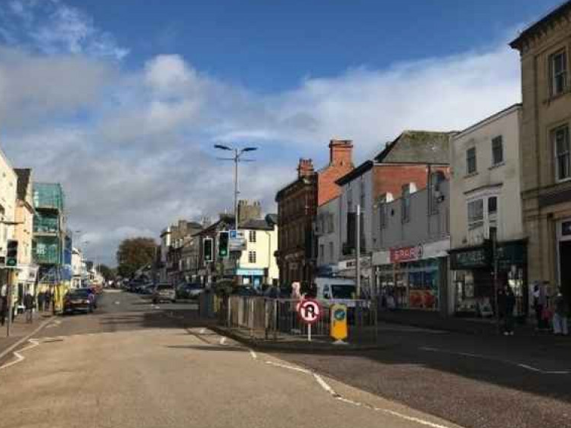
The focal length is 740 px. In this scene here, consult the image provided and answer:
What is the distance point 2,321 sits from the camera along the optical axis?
113ft

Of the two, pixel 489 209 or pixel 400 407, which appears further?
pixel 489 209

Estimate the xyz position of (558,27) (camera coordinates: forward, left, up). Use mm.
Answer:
(29620, -10791, 7371)

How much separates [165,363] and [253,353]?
3.10m

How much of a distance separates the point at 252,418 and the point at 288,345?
1006 cm

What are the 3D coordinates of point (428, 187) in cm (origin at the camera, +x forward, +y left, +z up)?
(4297, -821, 150)

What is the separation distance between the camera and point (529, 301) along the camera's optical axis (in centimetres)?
3119

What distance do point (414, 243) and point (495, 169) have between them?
1123 cm

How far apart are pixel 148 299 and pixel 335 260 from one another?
26372mm

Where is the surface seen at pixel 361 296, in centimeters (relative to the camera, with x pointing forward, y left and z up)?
(3308, -338, -364)

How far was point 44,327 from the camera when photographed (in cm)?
3298

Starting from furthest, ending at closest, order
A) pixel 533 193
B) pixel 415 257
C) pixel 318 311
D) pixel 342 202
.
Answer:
pixel 342 202 → pixel 415 257 → pixel 533 193 → pixel 318 311

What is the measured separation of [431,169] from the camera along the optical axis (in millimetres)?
50309

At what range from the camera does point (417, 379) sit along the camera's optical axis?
1324 centimetres

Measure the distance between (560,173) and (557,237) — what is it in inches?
99.1

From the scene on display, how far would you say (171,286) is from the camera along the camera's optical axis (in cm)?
7326

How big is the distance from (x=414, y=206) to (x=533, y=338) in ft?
67.5

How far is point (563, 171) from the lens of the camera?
29549 millimetres

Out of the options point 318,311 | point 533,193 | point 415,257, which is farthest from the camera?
point 415,257

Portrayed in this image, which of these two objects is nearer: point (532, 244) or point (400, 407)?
point (400, 407)

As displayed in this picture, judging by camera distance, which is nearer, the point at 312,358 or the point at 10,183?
the point at 312,358

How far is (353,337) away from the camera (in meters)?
22.6

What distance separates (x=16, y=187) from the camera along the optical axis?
51.6 m
